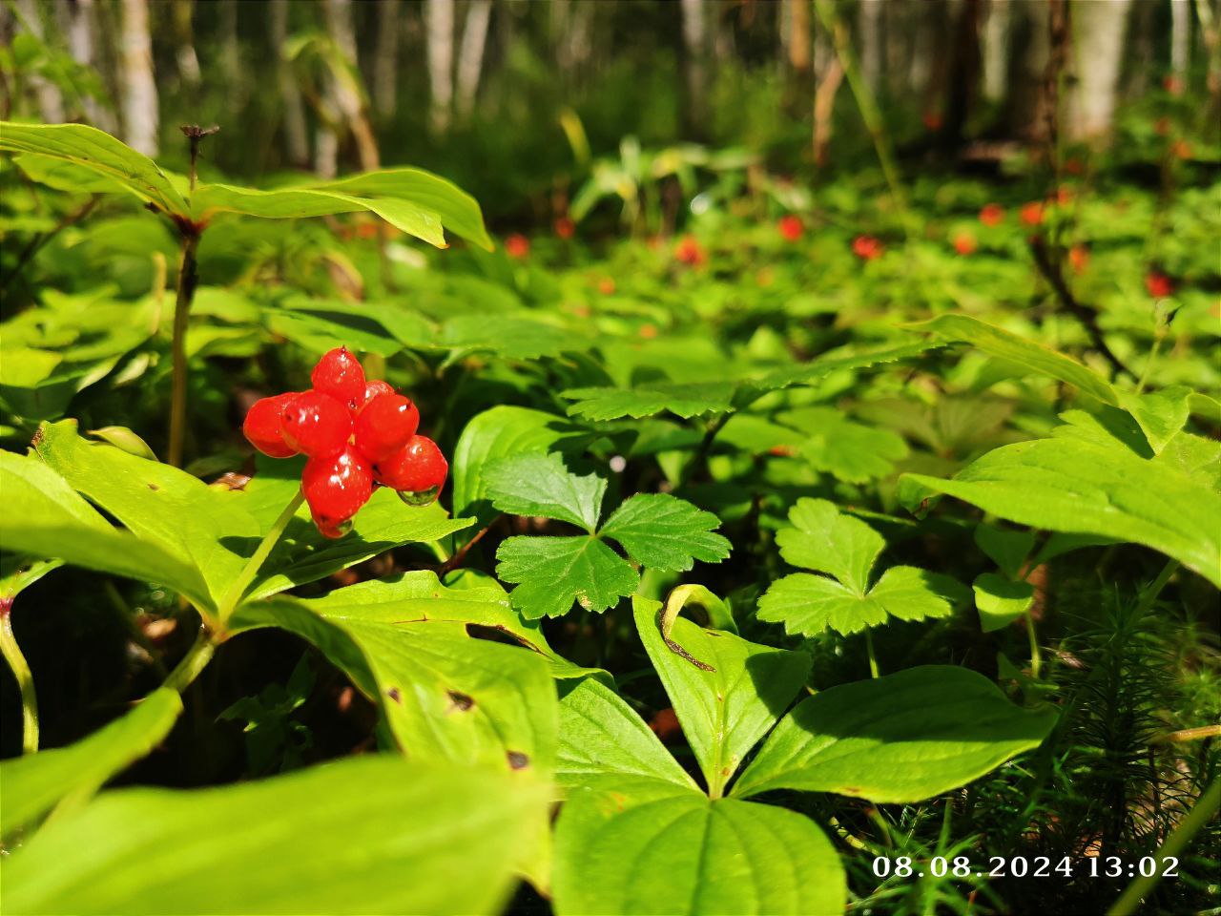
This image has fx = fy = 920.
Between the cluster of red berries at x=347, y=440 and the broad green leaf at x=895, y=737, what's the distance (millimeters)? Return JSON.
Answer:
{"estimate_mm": 84}
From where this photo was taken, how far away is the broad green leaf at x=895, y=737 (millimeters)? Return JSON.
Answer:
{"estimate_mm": 126}
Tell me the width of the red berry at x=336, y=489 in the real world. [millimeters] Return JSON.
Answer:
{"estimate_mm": 9}
